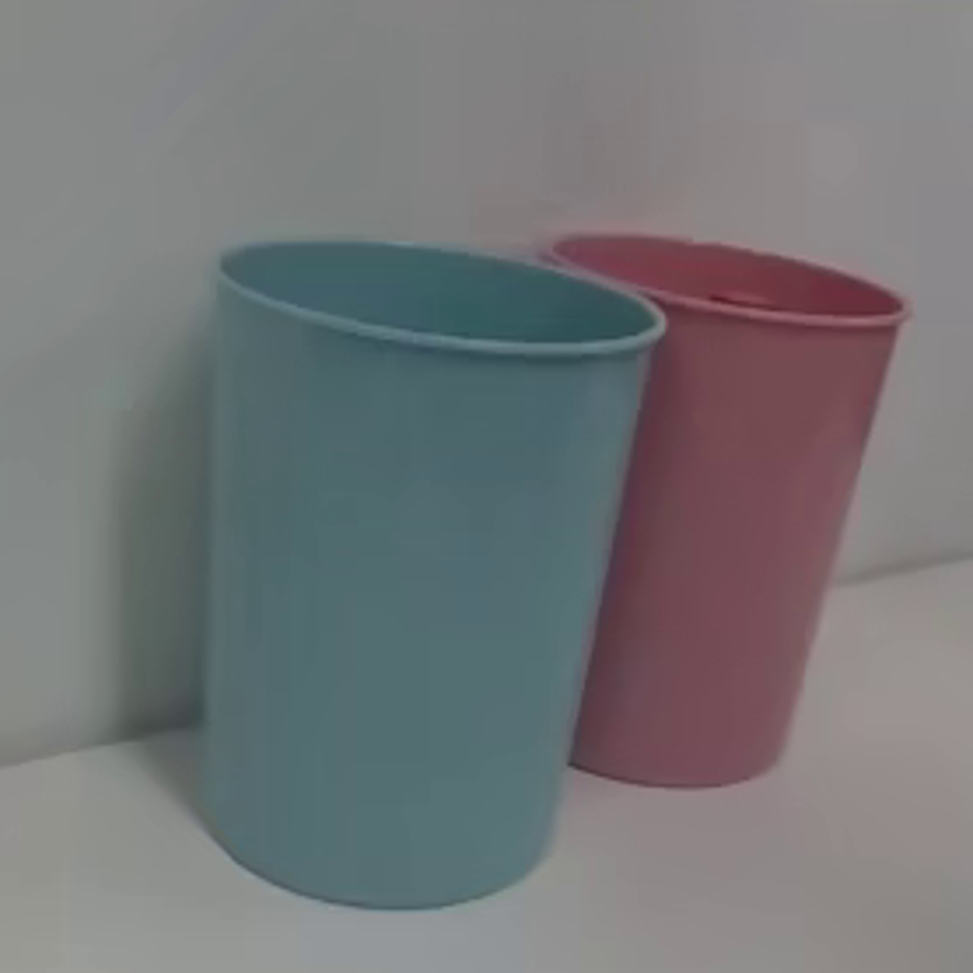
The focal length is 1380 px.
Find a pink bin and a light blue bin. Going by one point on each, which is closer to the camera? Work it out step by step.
Pink bin: at (761, 404), depth ≈ 55.0 cm
Light blue bin: at (411, 512), depth ≈ 45.2 cm
Depths: 45.2 < 55.0
Answer: light blue bin
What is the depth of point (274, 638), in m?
0.485
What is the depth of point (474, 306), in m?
0.571
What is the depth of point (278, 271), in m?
0.541
